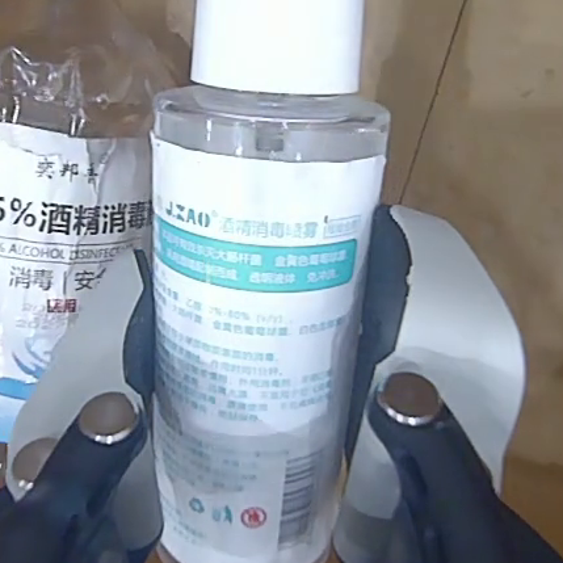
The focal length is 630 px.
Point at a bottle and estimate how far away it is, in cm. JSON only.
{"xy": [268, 156], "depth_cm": 8.6}
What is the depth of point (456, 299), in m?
0.087
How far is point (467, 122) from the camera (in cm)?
17.6
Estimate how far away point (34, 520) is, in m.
0.071
